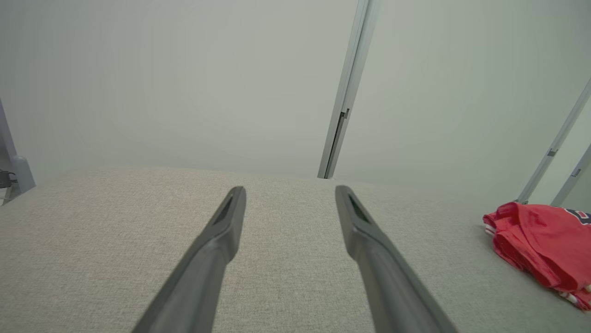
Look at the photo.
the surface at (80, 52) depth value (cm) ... 56.7
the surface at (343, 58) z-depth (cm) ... 68.0
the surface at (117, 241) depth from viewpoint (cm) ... 26.1
